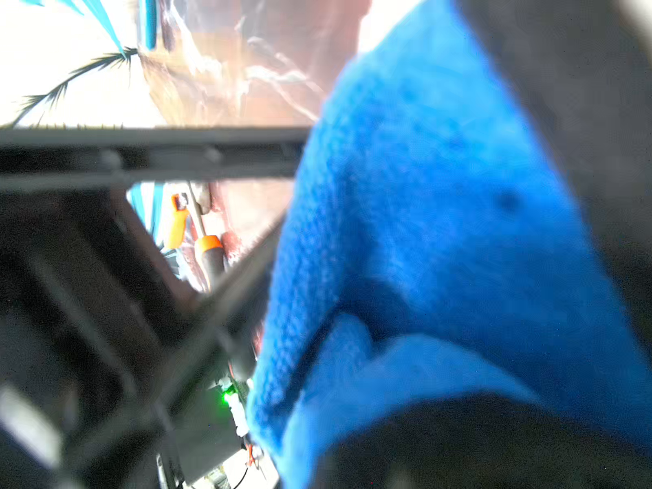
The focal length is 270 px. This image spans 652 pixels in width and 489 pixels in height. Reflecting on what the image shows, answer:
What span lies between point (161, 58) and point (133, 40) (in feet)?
0.65

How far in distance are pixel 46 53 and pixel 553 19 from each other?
495 millimetres

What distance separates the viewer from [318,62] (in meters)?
0.08

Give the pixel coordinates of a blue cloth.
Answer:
[440, 211]

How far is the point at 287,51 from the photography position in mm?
92

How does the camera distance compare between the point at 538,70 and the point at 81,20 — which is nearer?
the point at 538,70

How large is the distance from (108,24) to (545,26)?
1.604 ft

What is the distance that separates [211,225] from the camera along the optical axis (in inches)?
9.35

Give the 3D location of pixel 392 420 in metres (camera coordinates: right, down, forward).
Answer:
(0.011, 0.028, 0.046)

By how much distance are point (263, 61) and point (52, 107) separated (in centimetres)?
40.5

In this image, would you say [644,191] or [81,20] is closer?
[644,191]

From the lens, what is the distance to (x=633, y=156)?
35 mm

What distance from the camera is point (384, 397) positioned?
0.162 ft

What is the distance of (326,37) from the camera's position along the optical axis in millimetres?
76

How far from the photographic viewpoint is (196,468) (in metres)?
0.24

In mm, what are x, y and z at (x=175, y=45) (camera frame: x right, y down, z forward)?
(-105, -131, 196)

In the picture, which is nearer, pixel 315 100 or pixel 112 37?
pixel 315 100

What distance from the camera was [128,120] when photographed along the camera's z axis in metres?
0.40
